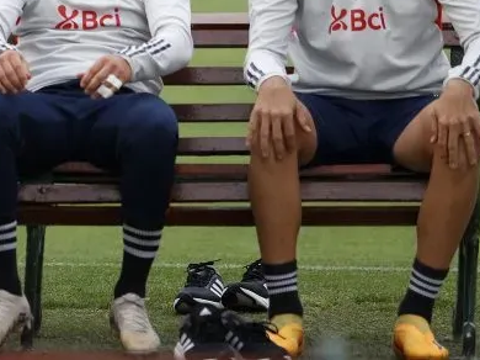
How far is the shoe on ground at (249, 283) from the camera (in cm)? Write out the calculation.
Edges: (257, 259), (257, 313)
True size ≈ 16.7 cm
Size in pixels = 313 - 259 = 54 px
Focal length ≈ 3590 px
Depth = focal length · true size / size in pixels = 3590 · 16.7 / 54 = 1110.2 cm
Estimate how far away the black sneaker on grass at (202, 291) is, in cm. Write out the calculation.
Edges: (194, 262), (194, 312)
True size ≈ 15.3 cm
Size in pixels = 312 - 262 = 50 px
Depth = focal length · true size / size in pixels = 3590 · 15.3 / 50 = 1098.5 cm
